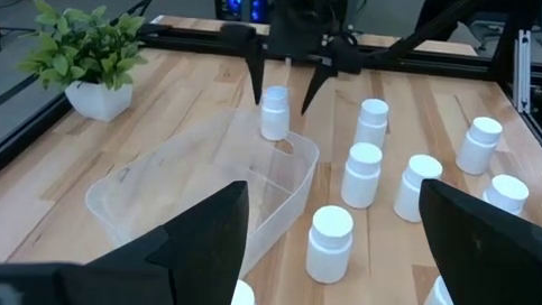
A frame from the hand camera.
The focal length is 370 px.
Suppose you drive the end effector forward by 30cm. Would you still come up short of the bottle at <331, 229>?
no

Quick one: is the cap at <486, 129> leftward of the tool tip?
no

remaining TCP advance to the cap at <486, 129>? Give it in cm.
33.5

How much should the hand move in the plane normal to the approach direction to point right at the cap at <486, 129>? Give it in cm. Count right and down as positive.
21.6, 9.5

